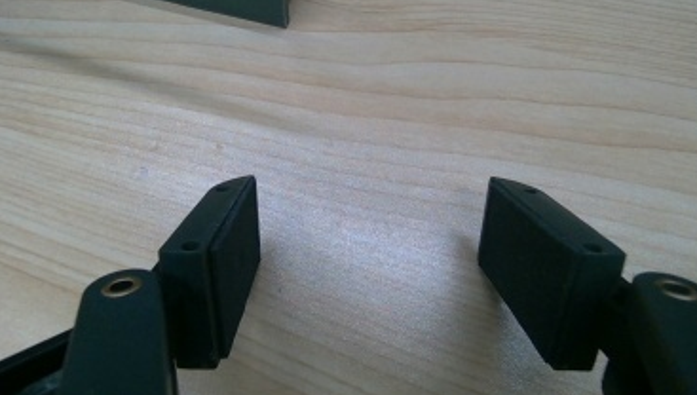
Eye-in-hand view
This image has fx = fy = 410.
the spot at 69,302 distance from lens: 4 inches
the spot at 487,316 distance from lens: 4 inches
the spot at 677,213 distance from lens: 5 inches
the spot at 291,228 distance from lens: 4 inches
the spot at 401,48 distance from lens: 6 inches
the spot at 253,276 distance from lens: 4 inches
